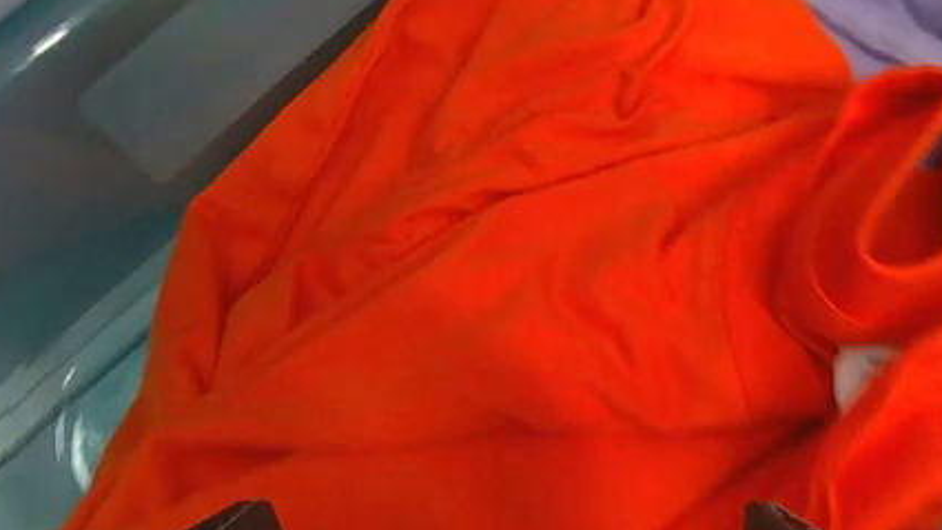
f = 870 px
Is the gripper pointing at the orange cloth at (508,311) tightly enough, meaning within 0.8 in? no
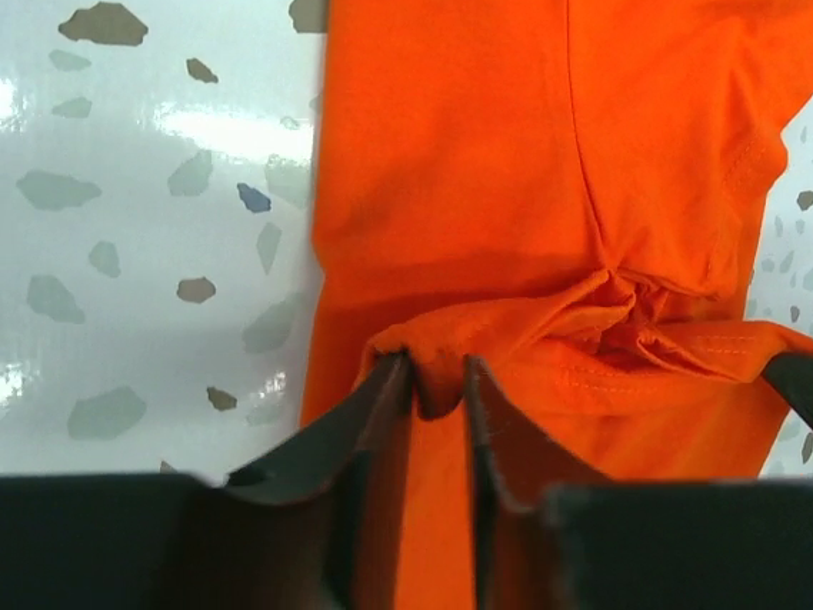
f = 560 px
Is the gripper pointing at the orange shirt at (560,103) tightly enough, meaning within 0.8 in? no
